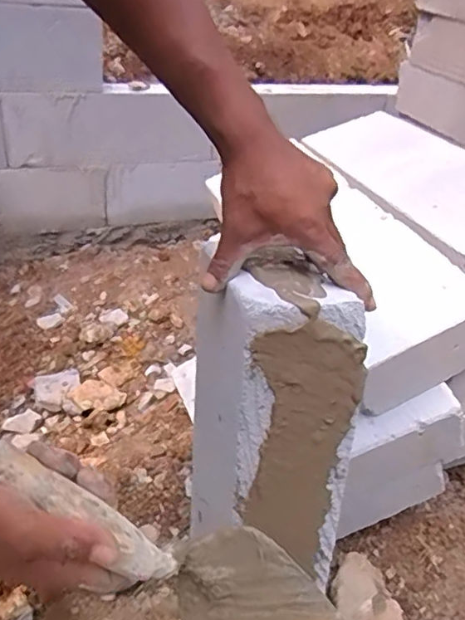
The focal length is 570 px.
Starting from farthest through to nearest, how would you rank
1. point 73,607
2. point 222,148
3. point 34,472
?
point 73,607, point 222,148, point 34,472

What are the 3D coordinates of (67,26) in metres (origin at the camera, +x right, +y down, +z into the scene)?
(-0.447, -0.766, 1.579)

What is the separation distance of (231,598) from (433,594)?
0.574 meters

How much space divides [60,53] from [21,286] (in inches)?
26.22

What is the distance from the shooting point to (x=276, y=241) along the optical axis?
44.7 centimetres

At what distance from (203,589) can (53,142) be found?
155.6cm

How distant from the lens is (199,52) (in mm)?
408

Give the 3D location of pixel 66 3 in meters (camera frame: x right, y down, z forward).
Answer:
(-0.439, -0.808, 1.548)

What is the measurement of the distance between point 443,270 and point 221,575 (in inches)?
21.89

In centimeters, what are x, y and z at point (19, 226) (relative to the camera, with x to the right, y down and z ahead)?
(-67.9, -26.5, 182.0)

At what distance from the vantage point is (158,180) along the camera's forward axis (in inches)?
75.37

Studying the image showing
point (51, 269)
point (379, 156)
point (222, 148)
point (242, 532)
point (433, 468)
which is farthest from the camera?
point (51, 269)

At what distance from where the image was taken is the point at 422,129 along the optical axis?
4.055 feet

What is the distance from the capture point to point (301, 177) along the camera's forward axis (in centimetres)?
44.6

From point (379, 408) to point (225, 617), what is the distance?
42.7cm

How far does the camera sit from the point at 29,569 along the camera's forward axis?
327mm

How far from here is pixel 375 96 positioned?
2.068m

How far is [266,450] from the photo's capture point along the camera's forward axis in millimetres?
454

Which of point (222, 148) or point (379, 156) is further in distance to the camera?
point (379, 156)

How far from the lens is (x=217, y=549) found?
0.385 m

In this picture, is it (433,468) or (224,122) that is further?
(433,468)

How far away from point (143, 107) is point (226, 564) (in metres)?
1.644

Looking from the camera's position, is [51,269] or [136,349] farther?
[51,269]
